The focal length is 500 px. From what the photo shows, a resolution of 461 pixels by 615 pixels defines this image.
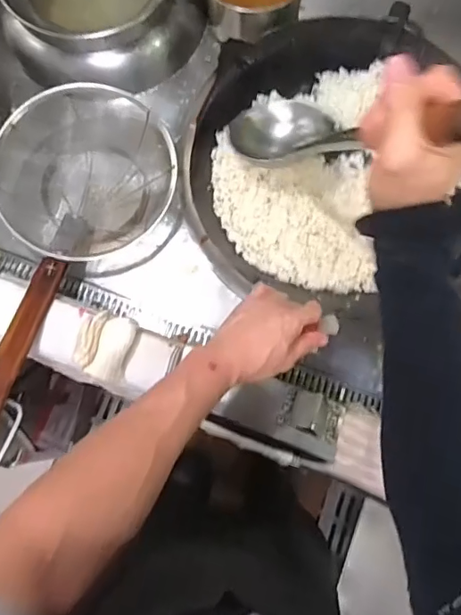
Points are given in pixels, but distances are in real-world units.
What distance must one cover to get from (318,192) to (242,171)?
0.414 feet

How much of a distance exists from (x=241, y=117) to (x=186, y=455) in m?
1.00

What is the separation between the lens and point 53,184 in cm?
88.8

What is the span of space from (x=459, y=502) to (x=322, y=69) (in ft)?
2.17

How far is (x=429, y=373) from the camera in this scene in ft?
1.32

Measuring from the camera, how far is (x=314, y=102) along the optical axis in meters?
0.80

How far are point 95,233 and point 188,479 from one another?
32.74 inches

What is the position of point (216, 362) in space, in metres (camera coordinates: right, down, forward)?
(-0.015, 0.055, 0.550)

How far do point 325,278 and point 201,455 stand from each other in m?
0.85

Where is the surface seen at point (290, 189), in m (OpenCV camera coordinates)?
(0.093, -0.186, 0.764)

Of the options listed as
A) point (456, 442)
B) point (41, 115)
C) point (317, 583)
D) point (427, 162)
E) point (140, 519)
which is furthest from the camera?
point (41, 115)

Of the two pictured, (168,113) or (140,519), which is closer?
(140,519)

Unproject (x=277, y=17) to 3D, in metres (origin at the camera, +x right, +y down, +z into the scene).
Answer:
(0.087, -0.535, 0.861)

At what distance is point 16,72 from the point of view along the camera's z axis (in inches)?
37.04

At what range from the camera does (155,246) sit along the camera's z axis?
0.88m

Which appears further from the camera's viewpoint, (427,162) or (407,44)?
(407,44)

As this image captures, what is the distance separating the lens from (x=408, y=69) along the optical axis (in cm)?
32.0

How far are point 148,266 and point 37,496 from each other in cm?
51.5

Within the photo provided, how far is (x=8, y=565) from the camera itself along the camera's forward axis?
1.269ft

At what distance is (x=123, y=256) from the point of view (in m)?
0.87

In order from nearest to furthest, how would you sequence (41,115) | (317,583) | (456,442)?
(456,442), (317,583), (41,115)

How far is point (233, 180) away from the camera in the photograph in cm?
75.2

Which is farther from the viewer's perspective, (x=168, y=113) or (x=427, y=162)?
(x=168, y=113)
